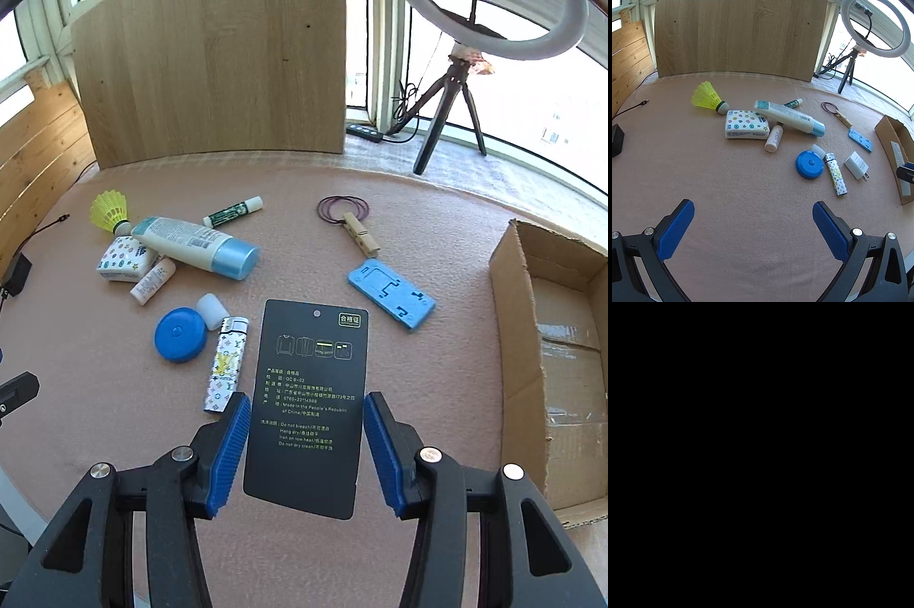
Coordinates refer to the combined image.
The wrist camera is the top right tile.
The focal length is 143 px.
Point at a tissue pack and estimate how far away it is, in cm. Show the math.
Pixel: (746, 125)
Edges: (724, 124), (769, 125)
Apparent size = sqrt((769 - 724)**2 + (125 - 124)**2) = 45 px
Actual size ~ 7.5 cm
Depth = focal length * actual size / apparent size = 143 * 7.5 / 45 = 23.8 cm
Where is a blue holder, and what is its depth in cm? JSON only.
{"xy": [860, 139], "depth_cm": 27.9}
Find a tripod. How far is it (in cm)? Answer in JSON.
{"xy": [848, 69], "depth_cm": 35.0}
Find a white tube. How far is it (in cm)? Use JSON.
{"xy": [788, 114], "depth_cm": 23.9}
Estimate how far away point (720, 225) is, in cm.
17.5
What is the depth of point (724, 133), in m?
0.256
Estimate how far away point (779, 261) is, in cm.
15.3
